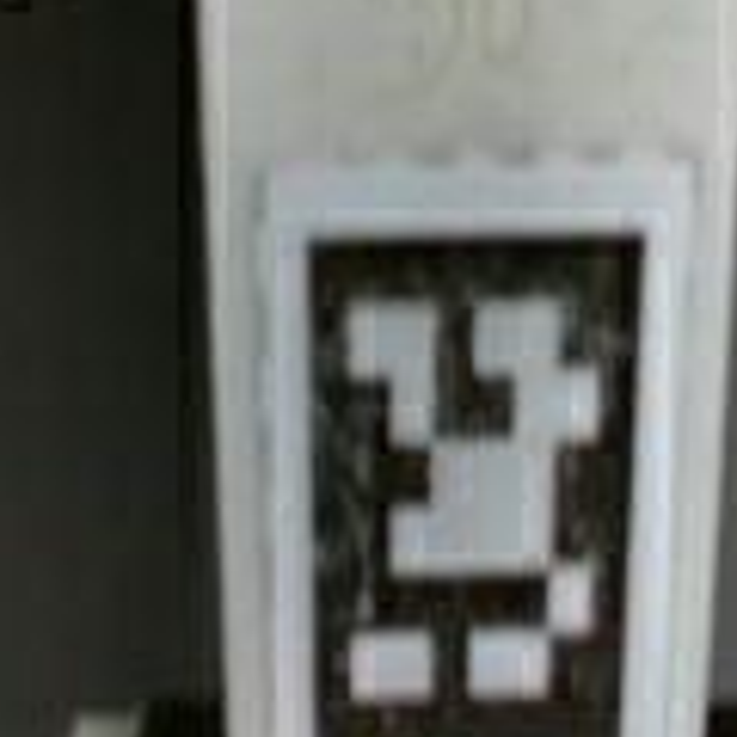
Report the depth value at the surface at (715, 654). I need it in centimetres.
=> Approx. 13.5 cm
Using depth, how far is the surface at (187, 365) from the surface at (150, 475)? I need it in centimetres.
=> Approx. 1.0 cm
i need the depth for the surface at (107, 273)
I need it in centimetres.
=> Approx. 11.7 cm
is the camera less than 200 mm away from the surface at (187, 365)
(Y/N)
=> Y
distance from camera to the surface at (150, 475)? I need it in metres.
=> Approx. 0.123 m
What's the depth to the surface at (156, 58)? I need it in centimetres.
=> Approx. 11.2 cm
